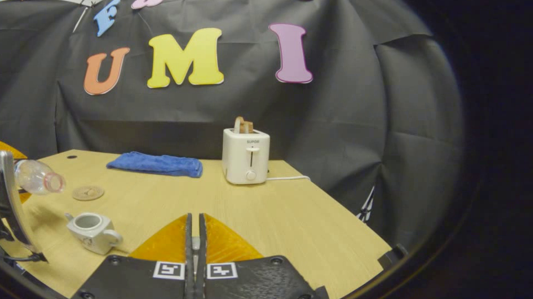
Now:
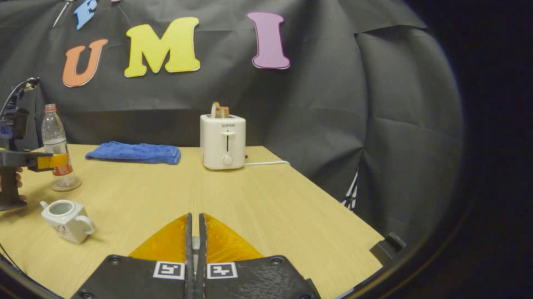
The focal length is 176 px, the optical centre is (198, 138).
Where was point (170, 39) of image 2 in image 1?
[193, 51]
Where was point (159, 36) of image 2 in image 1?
[182, 47]
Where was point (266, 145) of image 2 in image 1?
[287, 160]
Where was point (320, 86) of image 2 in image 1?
[341, 100]
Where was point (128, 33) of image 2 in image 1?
[150, 42]
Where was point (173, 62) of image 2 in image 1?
[197, 74]
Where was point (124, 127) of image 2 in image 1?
[147, 137]
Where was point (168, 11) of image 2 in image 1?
[191, 21]
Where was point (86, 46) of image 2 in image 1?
[108, 53]
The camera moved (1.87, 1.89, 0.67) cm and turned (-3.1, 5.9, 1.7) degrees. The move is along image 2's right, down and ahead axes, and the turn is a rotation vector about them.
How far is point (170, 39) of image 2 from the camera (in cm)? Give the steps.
Same point in image 1: (193, 51)
Lens distortion: too large to triangulate
Estimated depth ~ 65.9 cm
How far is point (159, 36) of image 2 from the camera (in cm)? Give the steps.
Same point in image 1: (182, 47)
Lens distortion: too large to triangulate
Estimated depth ~ 66.5 cm
